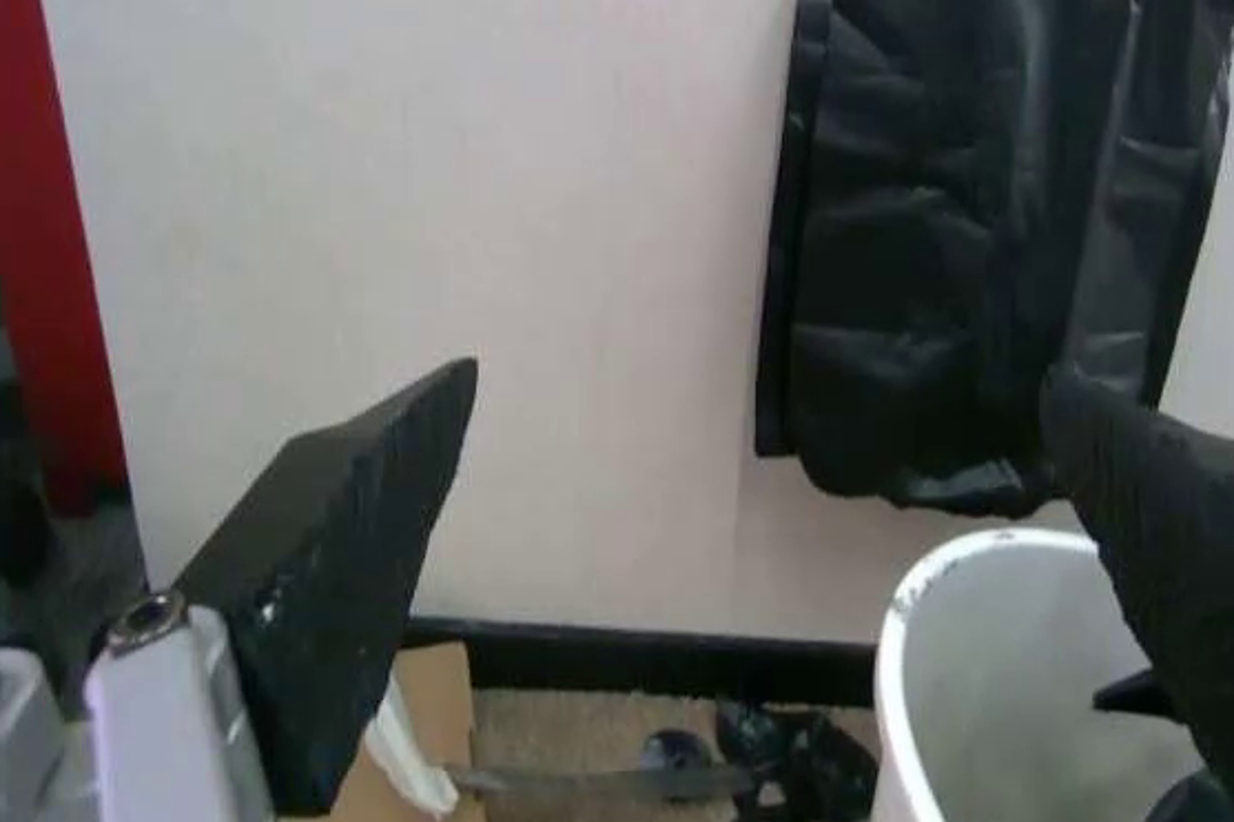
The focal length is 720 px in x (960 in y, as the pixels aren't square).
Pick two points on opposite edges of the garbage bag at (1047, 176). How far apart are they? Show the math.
Real size ≈ 30.3 cm
Opposite edges: (782, 144), (1211, 196)
Size in the image = √((1211 - 782)² + (196 - 144)²) = 432 px
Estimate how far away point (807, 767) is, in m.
0.606
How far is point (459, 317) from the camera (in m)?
0.506
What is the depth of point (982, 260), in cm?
44.3
